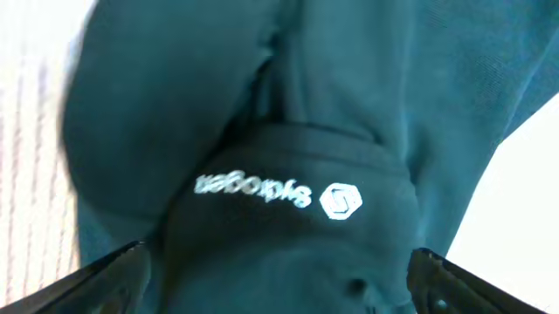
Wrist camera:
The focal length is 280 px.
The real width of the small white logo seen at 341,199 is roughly 19 mm.
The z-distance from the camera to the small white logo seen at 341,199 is 128 mm.
